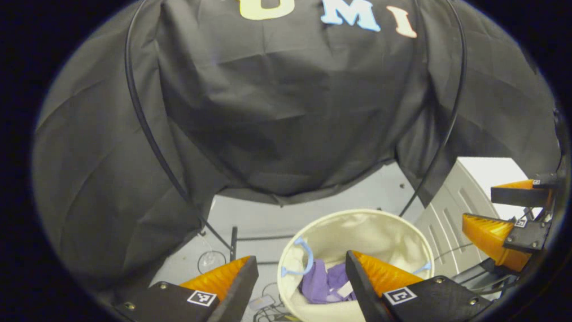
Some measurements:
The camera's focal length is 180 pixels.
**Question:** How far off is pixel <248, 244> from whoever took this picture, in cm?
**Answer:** 103.5 cm

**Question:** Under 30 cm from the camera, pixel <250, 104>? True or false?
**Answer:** False

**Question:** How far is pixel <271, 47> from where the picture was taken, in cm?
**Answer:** 62.8 cm

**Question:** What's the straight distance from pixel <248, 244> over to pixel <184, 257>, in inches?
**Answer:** 22.1 in

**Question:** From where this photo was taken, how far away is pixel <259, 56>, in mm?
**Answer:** 673 mm

